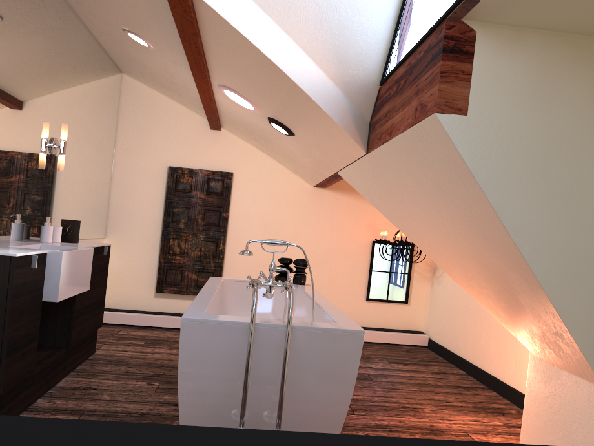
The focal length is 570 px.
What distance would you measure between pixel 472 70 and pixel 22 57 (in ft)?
8.44

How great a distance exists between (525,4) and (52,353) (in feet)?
10.1

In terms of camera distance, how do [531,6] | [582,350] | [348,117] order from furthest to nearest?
[348,117] → [582,350] → [531,6]

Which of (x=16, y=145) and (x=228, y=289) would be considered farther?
(x=228, y=289)

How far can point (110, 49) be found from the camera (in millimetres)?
4945

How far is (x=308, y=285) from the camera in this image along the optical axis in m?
4.50

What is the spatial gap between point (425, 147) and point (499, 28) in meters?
0.54

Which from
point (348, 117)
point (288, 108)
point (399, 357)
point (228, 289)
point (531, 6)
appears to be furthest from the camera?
point (399, 357)

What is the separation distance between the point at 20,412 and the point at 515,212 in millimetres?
2592

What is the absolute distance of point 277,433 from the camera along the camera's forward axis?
80cm

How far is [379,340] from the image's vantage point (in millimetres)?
5778

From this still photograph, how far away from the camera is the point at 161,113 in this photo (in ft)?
19.2

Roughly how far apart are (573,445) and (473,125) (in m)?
1.42

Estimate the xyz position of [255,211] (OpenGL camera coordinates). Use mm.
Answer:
(-429, 122, -5901)

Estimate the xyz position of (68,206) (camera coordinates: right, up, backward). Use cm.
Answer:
(-178, 13, -445)

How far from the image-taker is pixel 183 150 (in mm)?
5853

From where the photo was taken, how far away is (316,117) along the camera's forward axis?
3.36 metres

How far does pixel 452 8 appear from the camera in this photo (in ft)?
6.93

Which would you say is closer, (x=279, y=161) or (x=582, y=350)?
(x=582, y=350)

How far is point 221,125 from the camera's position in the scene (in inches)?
226

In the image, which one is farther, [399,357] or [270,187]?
[270,187]

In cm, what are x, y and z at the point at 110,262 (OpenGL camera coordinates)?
(-188, -40, -576)

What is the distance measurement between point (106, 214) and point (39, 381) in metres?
2.74
